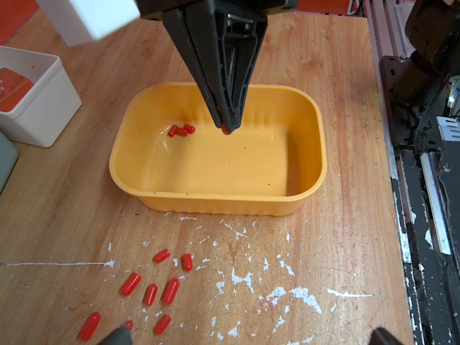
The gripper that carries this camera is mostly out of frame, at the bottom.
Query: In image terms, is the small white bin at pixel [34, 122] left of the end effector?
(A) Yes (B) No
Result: A
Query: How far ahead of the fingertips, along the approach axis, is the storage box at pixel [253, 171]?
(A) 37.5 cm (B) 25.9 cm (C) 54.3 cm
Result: B
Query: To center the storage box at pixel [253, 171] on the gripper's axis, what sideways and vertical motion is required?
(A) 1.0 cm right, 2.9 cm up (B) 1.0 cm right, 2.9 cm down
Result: B
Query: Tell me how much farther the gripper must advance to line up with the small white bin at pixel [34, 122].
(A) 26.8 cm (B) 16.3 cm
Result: A
